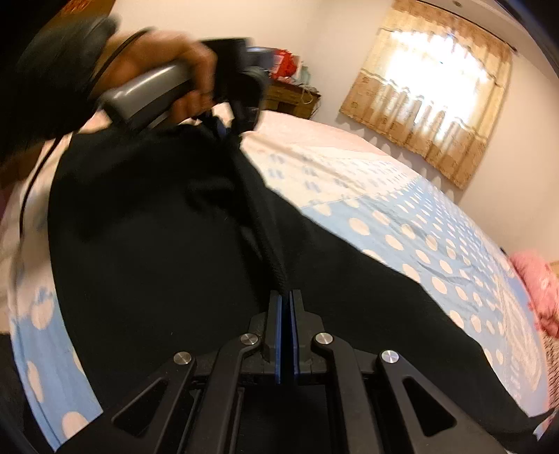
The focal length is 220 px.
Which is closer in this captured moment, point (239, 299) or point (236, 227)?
point (239, 299)

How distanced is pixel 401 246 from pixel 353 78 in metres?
2.425

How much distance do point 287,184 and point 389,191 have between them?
0.299 m

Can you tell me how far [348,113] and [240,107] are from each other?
230.5cm

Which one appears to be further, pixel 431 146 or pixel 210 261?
pixel 431 146

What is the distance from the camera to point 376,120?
5.847 feet

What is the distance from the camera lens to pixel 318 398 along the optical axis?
0.090 m

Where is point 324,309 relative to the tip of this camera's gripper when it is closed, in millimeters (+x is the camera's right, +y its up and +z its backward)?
(27, -10, -7)

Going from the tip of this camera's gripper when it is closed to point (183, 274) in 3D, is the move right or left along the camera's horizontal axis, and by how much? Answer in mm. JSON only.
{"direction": "left", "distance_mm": 62}

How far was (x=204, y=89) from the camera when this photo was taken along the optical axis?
0.399 ft

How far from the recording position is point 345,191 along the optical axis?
12.98 inches

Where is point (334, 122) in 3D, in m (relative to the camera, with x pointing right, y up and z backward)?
(0.600, 1.341, -2.135)

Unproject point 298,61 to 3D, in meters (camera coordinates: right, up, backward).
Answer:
(0.188, 2.044, -1.825)

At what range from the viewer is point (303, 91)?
73.77 inches

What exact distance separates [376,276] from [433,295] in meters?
0.111

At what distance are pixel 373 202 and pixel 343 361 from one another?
0.337m

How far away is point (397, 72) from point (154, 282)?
248.8cm

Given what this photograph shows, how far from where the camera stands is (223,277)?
13.2 centimetres

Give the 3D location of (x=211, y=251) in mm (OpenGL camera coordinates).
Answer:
(-48, -8, -143)

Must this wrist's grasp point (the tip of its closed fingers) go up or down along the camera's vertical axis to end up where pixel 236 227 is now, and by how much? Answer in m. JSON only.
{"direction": "up", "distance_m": 0.047}

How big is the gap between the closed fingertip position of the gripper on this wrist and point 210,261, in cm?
5.4

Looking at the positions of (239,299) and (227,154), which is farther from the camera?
(227,154)

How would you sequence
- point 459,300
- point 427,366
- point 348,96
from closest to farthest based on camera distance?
1. point 427,366
2. point 459,300
3. point 348,96

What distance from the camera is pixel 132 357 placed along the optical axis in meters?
0.076

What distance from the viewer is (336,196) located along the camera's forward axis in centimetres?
30.3

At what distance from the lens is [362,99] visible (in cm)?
178.3

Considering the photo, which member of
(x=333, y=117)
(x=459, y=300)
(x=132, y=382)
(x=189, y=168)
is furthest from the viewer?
(x=333, y=117)
